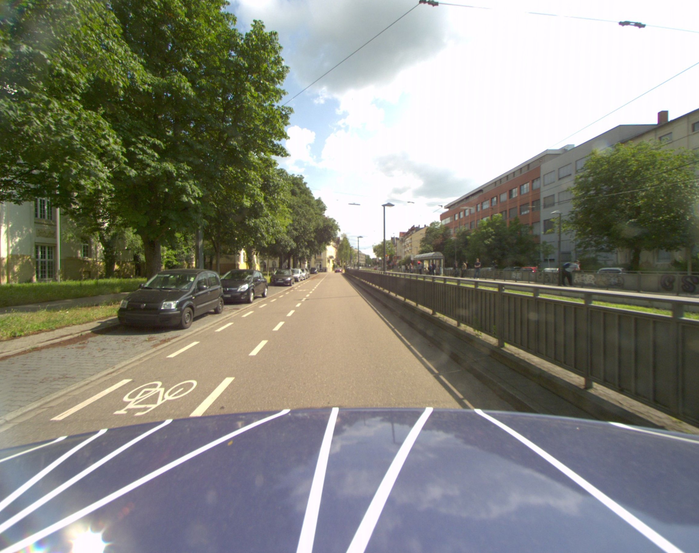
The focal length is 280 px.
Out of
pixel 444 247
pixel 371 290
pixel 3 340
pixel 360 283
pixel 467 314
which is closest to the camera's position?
pixel 467 314

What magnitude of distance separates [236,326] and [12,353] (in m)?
4.33

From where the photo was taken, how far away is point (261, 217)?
1881 cm

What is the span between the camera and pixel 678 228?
728 inches

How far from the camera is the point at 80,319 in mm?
7703

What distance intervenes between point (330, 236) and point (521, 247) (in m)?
30.9

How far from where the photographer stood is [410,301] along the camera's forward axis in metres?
9.22

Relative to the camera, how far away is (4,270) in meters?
19.6

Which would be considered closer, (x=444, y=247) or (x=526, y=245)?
(x=526, y=245)

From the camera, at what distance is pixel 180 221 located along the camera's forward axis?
11.1 meters

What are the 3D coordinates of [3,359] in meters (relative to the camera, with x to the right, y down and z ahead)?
(-6.19, 1.49, 4.68)

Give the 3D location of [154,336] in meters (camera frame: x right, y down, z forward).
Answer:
(-4.91, 1.49, 6.75)

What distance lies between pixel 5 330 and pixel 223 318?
4.95 meters

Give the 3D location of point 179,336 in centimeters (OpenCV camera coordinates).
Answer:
(-425, 149, 675)

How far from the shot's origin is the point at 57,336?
6239 millimetres

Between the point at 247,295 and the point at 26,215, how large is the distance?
2427 cm

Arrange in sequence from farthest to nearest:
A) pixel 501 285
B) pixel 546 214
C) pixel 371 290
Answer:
pixel 546 214, pixel 501 285, pixel 371 290

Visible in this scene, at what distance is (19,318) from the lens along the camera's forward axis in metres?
7.42

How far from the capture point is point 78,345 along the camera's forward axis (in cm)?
572

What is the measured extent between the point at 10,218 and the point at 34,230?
76.2 inches

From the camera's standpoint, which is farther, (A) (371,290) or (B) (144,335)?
(A) (371,290)

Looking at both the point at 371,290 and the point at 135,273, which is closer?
the point at 371,290

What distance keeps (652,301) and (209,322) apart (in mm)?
15409
